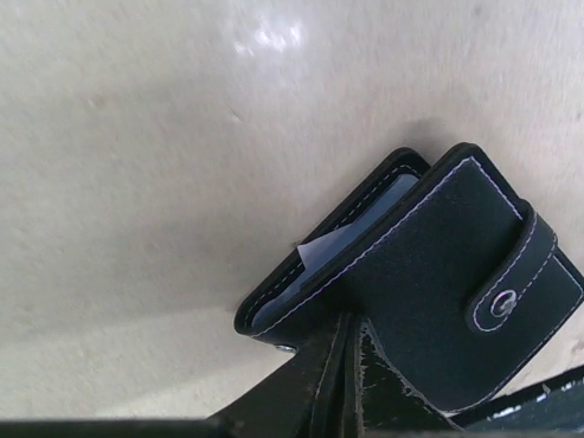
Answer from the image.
The depth of pixel (x=138, y=191) is 12.0cm.
The camera's distance to pixel (x=412, y=49) comes out to 11.7cm.
Looking through the camera, pixel (x=15, y=317) is about 13.2cm away.
From the lens, pixel (x=502, y=382) is about 17.7cm away.
